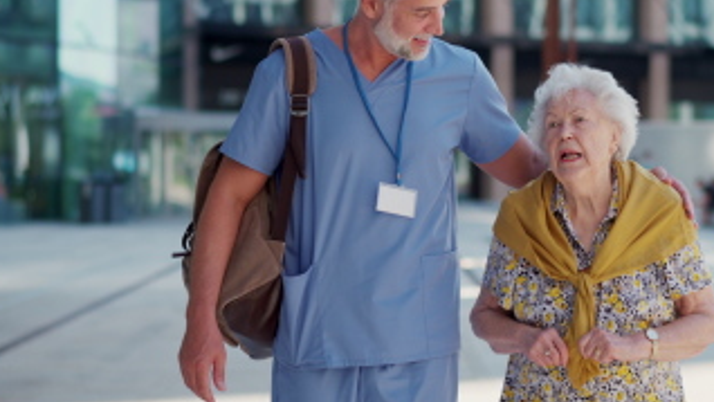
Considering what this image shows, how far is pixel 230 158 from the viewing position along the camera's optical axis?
11.7 feet

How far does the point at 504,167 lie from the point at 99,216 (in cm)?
3254

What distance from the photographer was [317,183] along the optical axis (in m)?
3.56

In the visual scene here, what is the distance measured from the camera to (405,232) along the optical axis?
11.6 feet

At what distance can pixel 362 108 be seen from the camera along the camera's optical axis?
140 inches

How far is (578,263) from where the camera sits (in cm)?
356

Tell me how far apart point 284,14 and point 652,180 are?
44831 millimetres

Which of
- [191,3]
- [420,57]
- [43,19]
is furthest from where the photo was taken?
[191,3]

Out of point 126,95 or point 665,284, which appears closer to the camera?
point 665,284

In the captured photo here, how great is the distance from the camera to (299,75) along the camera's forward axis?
3.55 meters

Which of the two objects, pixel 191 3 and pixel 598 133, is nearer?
pixel 598 133

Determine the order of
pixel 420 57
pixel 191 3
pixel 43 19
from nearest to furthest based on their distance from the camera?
1. pixel 420 57
2. pixel 43 19
3. pixel 191 3

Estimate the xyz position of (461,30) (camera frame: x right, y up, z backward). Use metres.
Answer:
(3.38, 5.53, -49.05)

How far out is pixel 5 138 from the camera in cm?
3391

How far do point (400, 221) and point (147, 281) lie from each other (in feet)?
49.1

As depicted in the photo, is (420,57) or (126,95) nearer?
(420,57)

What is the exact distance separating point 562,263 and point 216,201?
83 cm

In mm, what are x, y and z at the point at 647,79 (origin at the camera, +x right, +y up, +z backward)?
(9793, 4081, -50742)

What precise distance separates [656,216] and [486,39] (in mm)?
45482

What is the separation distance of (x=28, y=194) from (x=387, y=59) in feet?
105

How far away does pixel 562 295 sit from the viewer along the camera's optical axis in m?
3.57

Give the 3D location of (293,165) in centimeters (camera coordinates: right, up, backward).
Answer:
(-15, 8, -356)

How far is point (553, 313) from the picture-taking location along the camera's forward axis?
11.7 ft
